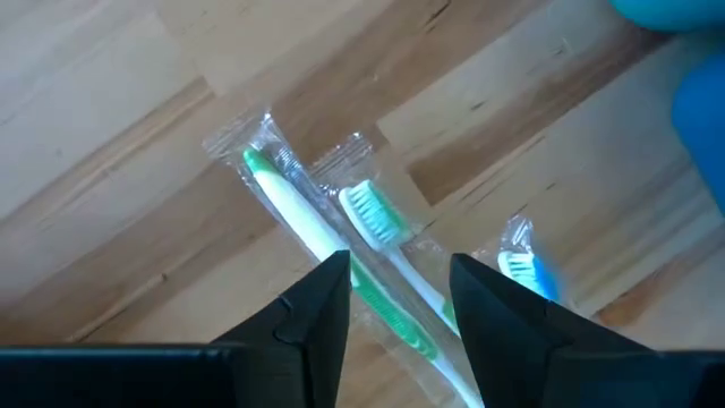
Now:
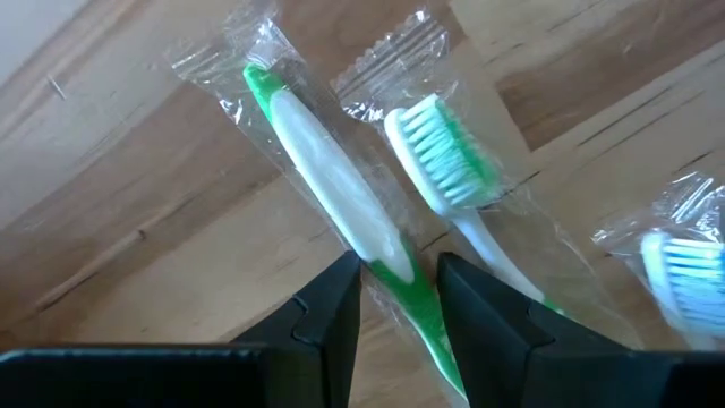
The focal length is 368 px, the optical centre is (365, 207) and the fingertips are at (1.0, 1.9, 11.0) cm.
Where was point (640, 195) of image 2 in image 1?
[493, 230]
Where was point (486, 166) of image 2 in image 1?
[401, 219]
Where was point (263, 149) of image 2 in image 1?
[266, 205]
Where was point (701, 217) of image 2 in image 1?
[523, 239]
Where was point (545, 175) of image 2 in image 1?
[439, 221]
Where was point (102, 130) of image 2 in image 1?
[141, 201]
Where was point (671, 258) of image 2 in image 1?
[512, 265]
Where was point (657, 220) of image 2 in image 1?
[503, 243]
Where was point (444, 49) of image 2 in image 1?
[371, 154]
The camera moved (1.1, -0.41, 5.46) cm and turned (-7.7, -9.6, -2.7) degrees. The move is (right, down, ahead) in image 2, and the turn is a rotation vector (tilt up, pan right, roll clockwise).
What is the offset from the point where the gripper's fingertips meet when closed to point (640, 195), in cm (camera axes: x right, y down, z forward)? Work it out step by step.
In image 1: (493, 230)
Lens distortion: small
Corrected for the turn = (493, 230) rotated by (7.7, 9.6, 2.7) degrees = (567, 188)
Parallax in x = 567 - 640 = -73 px
Pixels from centre = 567 - 365 = 202 px
Depth = (focal length * move right - pixels from centre * move ahead) / parallax = (368 * 1.1 - 202 * 5.46) / (-73) = (404.8 - 1102.92) / (-73) = -698.12 / (-73) = 9.6 cm
Right of the camera = (x - centre x) * depth / focal length = (640 - 365) * 9.6 / 368 = 7.2 cm
Down from the camera = (y - centre y) * depth / focal length = (195 - 207) * 9.6 / 368 = -0.3 cm
From the fingertips = (right, down, depth) - fingertips = (7.2, -0.3, 9.6) - (1.0, 1.9, 11.0) = (6.2, -2.2, -1.4) cm
Between the fingers? no
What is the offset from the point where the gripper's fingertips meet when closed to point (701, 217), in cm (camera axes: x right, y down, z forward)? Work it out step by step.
In image 1: (523, 239)
Lens distortion: small
Corrected for the turn = (523, 239) rotated by (7.7, 9.6, 2.7) degrees = (601, 200)
Parallax in x = 601 - 701 = -100 px
Pixels from centre = 601 - 365 = 236 px
Depth = (focal length * move right - pixels from centre * move ahead) / parallax = (368 * 1.1 - 236 * 5.46) / (-100) = (404.8 - 1288.56) / (-100) = -883.76 / (-100) = 8.8 cm
Right of the camera = (x - centre x) * depth / focal length = (701 - 365) * 8.8 / 368 = 8.0 cm
Down from the camera = (y - centre y) * depth / focal length = (217 - 207) * 8.8 / 368 = 0.2 cm
From the fingertips = (right, down, depth) - fingertips = (8.0, 0.2, 8.8) - (1.0, 1.9, 11.0) = (7.0, -1.7, -2.2) cm
Between the fingers? no
